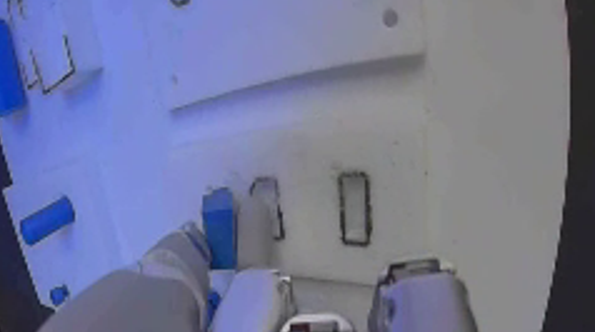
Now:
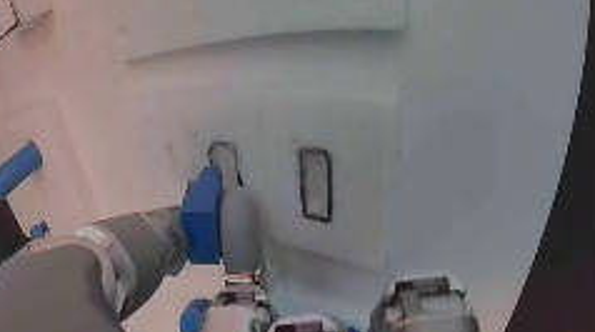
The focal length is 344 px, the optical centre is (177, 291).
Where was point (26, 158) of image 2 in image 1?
[58, 211]
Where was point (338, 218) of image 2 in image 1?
[376, 240]
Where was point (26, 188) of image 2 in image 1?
[51, 245]
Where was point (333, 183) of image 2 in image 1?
[371, 204]
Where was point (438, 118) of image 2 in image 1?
[457, 131]
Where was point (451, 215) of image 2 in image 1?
[476, 222]
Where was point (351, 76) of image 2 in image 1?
[381, 104]
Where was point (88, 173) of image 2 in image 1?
[120, 232]
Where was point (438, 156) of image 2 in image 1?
[460, 165]
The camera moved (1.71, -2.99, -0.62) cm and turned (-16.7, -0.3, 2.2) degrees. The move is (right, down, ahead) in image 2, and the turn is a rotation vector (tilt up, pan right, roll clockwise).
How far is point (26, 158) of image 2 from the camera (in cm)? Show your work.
Match in image 1: (58, 211)
Lens distortion: too large to triangulate
Estimated depth ≈ 19.6 cm
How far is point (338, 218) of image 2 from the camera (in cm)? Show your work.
Match in image 1: (376, 240)
Lens distortion: too large to triangulate
Estimated depth ≈ 11.1 cm
